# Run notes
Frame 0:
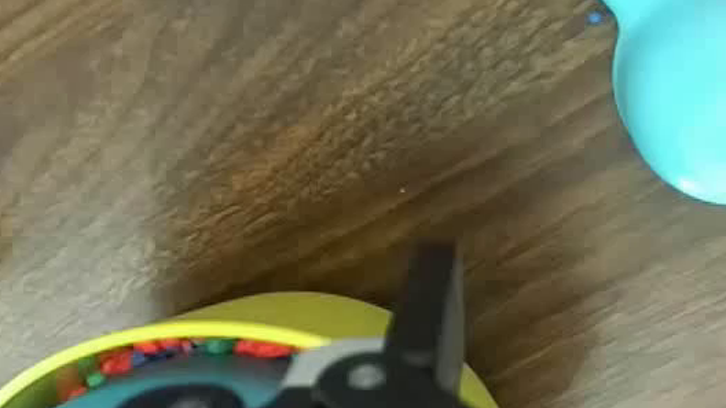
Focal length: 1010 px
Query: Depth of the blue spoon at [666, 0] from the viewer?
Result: The camera is 24.7 centimeters from the blue spoon at [666, 0].
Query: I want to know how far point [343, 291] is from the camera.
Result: I'd estimate 32.6 centimeters.
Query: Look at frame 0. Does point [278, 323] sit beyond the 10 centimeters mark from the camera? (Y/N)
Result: Y.
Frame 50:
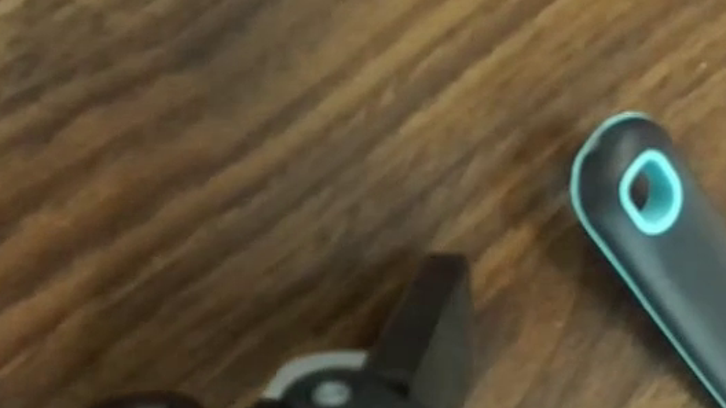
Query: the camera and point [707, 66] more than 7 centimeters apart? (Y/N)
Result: Y.
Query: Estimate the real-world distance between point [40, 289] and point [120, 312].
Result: Best guess: 1.1 centimeters.
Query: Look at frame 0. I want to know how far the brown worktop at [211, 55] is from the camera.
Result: Its depth is about 29.9 centimeters.
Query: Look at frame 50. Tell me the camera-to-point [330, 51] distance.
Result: Its depth is about 15.7 centimeters.
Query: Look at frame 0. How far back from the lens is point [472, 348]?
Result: Around 32.6 centimeters.
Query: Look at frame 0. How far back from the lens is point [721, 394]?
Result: Its depth is about 31.3 centimeters.
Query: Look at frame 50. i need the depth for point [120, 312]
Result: Looks like 14.9 centimeters.
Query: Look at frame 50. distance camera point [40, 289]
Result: Close to 14.6 centimeters.
